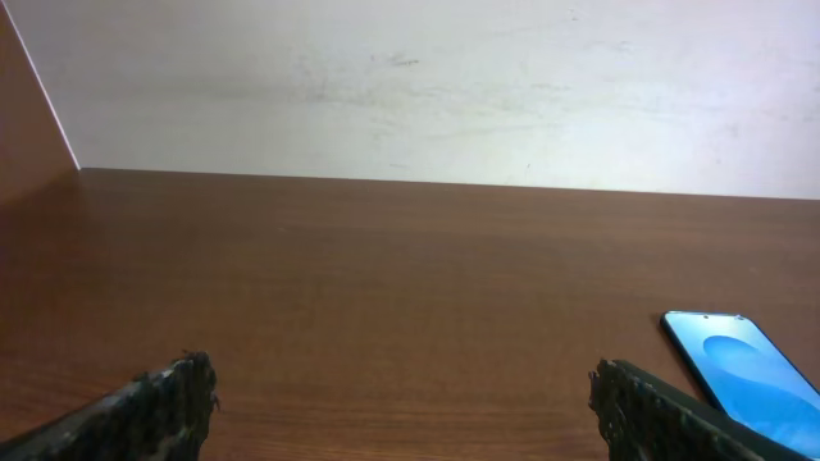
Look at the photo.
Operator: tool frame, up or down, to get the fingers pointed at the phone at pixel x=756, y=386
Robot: It's down in the gripper's frame.
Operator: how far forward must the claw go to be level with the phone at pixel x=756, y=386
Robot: 151 millimeters from the fingertips.
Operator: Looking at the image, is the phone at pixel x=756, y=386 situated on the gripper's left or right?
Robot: Looks like right.
